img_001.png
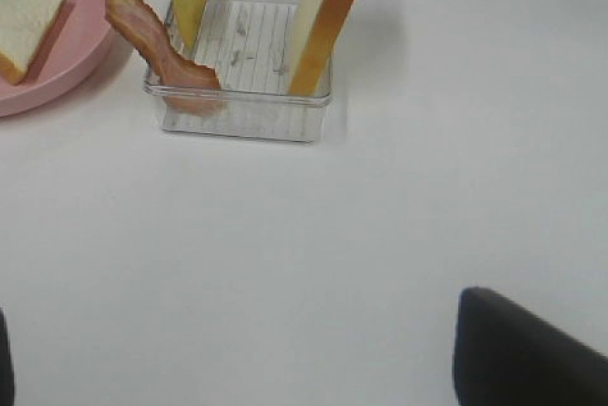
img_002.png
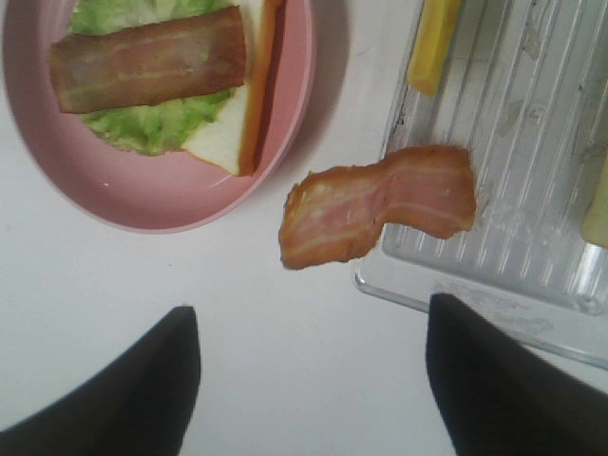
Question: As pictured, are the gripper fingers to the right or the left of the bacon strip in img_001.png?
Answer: Right

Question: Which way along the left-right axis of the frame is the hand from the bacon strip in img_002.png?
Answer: Left

